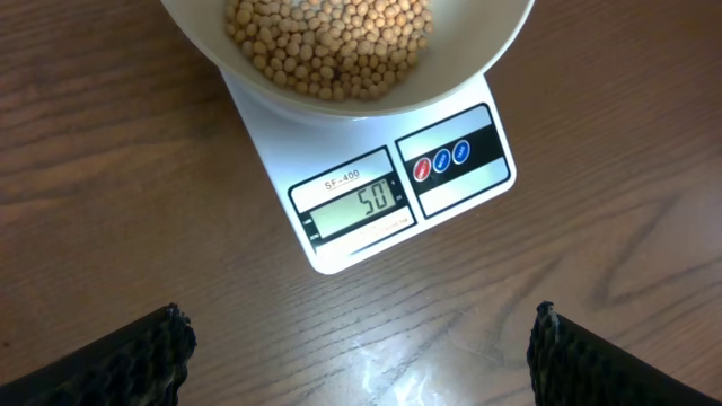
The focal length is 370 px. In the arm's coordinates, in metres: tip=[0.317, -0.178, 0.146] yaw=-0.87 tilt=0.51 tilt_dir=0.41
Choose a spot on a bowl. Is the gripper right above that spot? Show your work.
Bowl: at (474, 56)
Where the gripper would land: (327, 262)
Offset right in the image ≈ 0.060 m
Offset up in the image ≈ 0.104 m
Image right, in the arm's axes = (cos(yaw), sin(yaw)) = (cos(-0.87), sin(-0.87)) = (0.645, -0.764)
Image up, in the arm's axes = (-sin(yaw), cos(yaw)) = (0.764, 0.645)
Move = offset right × image right + offset up × image up = 0.060 × (0.645, -0.764) + 0.104 × (0.764, 0.645) = (0.118, 0.021) m
Target = tip + move = (0.317, -0.178) + (0.118, 0.021) = (0.435, -0.157) m
Length of the move = √(0.118² + 0.021²) = 0.120 m
Lined up (within 0.02 m)? 0.120 ≥ 0.02, so no
